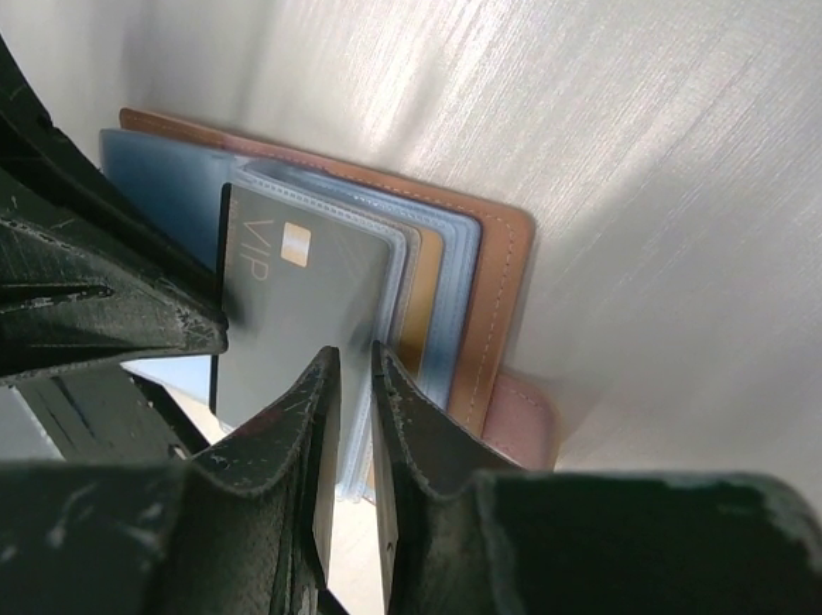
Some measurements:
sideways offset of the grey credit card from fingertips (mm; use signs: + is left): +14
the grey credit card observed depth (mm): 153
